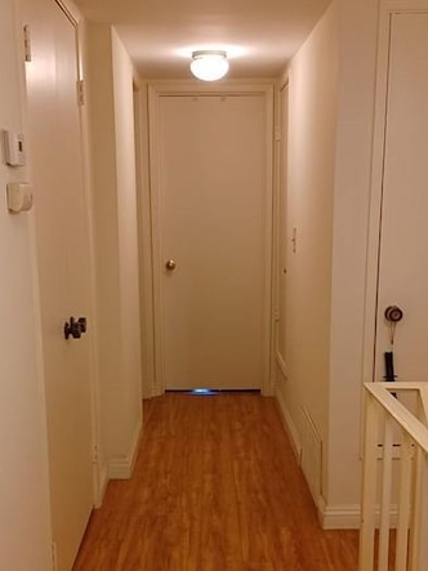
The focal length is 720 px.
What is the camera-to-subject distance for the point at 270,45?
4040 mm

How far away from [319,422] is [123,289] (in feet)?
4.00

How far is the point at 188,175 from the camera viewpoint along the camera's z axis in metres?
5.29

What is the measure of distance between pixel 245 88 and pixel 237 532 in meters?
3.21

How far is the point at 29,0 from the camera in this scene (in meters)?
2.25

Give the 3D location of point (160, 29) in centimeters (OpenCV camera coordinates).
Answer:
(-25, -119, 358)

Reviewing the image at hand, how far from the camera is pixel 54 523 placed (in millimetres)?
2417

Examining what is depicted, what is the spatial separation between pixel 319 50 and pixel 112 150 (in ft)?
3.49

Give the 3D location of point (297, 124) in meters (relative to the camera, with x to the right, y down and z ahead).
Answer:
(0.46, -0.89, 4.19)

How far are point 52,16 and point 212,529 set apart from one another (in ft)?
7.14

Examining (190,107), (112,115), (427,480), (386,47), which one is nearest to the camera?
(427,480)

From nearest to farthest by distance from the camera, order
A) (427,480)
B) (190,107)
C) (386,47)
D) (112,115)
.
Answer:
(427,480) → (386,47) → (112,115) → (190,107)

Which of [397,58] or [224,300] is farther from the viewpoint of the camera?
[224,300]

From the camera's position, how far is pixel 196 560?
2905 mm

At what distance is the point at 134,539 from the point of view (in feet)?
10.1

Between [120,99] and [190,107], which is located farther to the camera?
[190,107]

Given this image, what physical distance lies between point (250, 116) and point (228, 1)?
2.20 meters

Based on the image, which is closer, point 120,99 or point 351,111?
point 351,111

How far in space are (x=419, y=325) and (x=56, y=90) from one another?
5.72ft

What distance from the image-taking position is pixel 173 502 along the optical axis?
3495mm

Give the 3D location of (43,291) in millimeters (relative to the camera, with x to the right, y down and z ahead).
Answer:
(-544, 24, 2309)

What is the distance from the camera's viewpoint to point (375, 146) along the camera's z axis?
3.05 meters

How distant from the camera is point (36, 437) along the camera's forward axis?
2.16m
